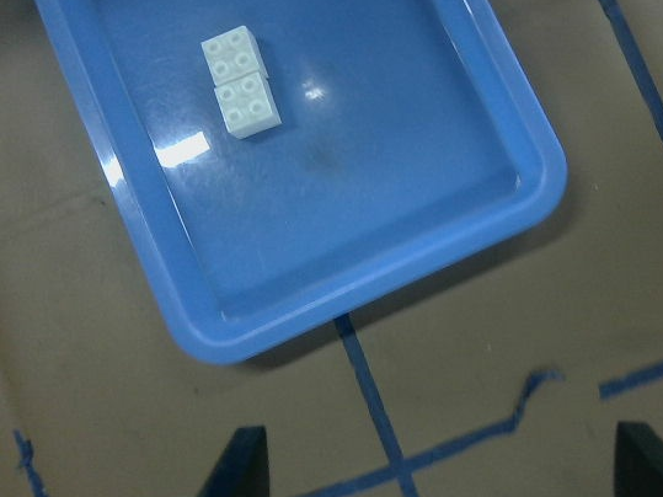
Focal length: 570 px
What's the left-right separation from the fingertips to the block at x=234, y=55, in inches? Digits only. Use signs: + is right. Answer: -4.7
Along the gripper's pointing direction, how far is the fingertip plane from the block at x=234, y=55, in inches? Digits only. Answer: 9.2
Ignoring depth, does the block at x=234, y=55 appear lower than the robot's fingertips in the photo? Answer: no
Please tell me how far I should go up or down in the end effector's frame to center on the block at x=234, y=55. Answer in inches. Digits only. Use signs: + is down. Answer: -5.8
